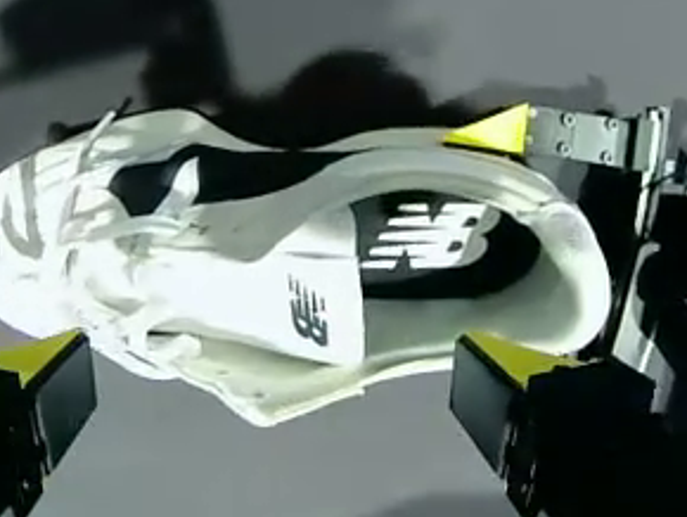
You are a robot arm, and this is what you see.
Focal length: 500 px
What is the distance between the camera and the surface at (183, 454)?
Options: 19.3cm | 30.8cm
30.8cm

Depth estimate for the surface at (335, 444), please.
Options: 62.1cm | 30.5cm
30.5cm

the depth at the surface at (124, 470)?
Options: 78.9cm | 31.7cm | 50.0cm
31.7cm

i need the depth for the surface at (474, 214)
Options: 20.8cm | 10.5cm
20.8cm

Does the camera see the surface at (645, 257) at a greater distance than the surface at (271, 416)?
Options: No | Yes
Yes

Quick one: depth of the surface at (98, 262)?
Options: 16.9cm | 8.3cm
16.9cm

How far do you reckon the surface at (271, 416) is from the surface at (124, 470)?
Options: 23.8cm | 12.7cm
23.8cm

